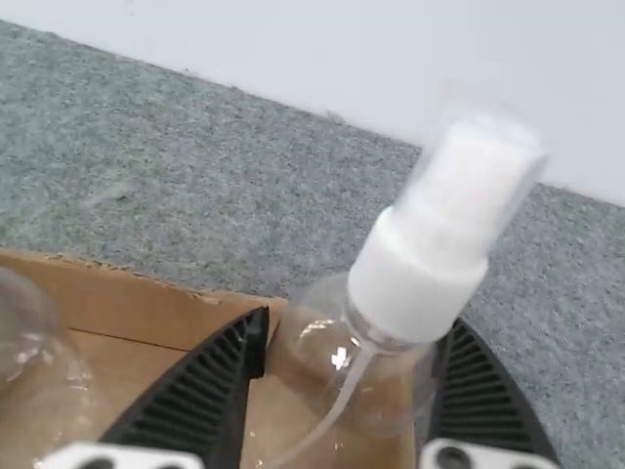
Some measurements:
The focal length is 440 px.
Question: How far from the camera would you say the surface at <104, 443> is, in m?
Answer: ~0.075 m

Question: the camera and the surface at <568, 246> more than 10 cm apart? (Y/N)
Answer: Y

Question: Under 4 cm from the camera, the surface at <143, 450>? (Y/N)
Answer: N

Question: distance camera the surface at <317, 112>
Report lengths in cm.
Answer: ~40.0 cm

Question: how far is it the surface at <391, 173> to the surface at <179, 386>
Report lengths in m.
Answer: ~0.303 m

